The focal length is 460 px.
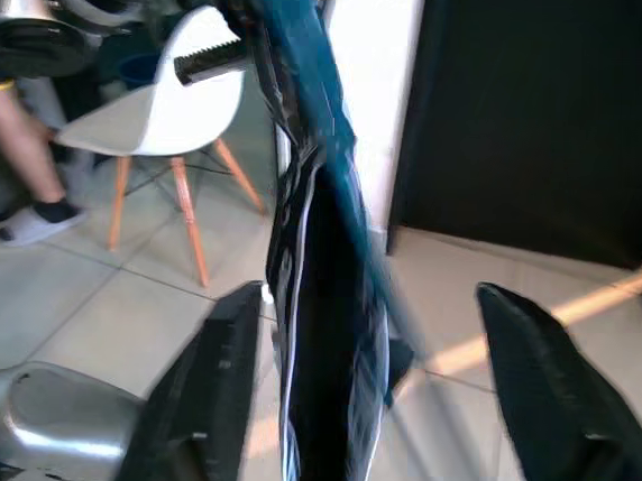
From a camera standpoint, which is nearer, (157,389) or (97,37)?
(157,389)

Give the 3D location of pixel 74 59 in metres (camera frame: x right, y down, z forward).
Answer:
(-0.191, -0.140, 0.356)

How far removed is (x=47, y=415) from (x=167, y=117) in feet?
2.481

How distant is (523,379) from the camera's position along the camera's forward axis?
0.085 metres

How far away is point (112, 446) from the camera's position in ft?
1.334

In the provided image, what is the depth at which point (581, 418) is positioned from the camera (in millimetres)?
70

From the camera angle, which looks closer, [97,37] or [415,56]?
[97,37]

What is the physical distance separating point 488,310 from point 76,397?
16.08 inches

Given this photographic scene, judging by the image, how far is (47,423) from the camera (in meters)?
0.378

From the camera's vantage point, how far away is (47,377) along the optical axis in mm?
395

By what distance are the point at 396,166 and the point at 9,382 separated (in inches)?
36.13

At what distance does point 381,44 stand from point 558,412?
1024mm

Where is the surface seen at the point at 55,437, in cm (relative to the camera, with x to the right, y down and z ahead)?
(-21.7, 16.2, 37.8)

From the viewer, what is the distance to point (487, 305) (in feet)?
0.344

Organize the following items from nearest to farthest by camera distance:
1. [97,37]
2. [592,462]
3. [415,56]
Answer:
[592,462] < [97,37] < [415,56]

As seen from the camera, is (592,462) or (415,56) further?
(415,56)

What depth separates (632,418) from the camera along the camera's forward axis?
0.242 feet

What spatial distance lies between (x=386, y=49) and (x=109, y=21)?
0.760 metres

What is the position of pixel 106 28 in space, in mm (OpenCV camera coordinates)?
(-163, -161, 346)

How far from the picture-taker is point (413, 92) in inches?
39.69

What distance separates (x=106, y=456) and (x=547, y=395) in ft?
1.415

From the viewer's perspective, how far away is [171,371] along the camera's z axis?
83 millimetres

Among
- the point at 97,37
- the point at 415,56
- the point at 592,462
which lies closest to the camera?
the point at 592,462
